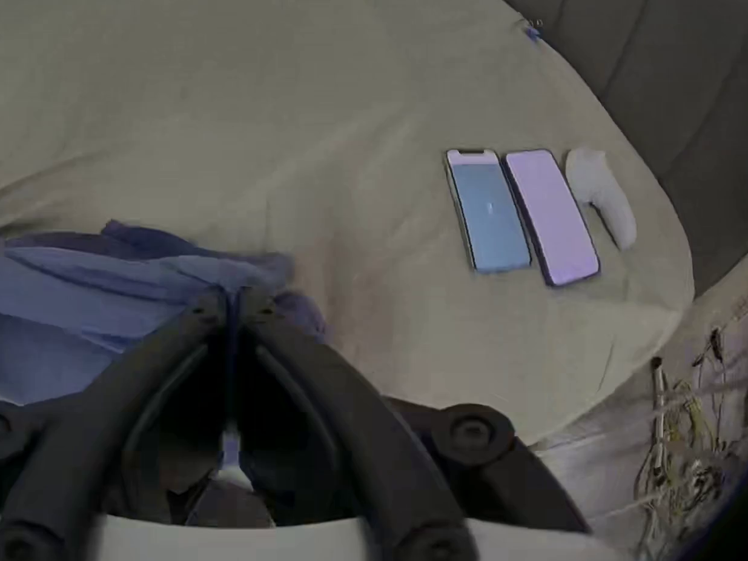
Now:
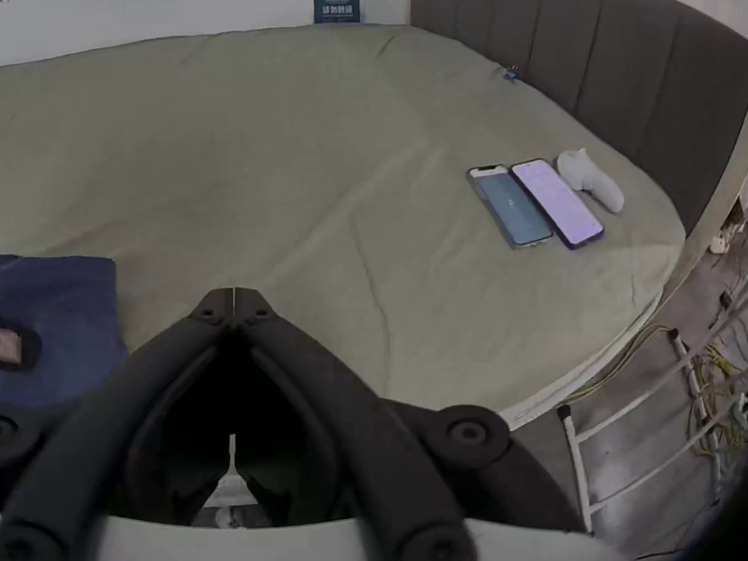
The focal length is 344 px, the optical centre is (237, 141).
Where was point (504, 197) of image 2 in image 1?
[483, 199]
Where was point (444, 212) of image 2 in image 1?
[396, 207]
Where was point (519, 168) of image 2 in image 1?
[514, 158]
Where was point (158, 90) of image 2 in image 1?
[124, 21]
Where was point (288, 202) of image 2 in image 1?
[209, 168]
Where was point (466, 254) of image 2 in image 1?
[405, 271]
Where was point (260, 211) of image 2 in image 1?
[175, 177]
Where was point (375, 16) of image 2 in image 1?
out of view
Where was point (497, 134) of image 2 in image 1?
[499, 107]
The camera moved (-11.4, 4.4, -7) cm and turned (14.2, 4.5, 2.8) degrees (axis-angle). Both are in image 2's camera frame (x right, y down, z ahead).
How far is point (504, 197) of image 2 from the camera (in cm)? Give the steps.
Same point in image 1: (483, 199)
Lens distortion: too large to triangulate
Estimated depth ~ 35.5 cm
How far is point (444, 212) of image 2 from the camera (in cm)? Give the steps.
Same point in image 1: (396, 207)
Lens distortion: too large to triangulate
Estimated depth ~ 35.9 cm
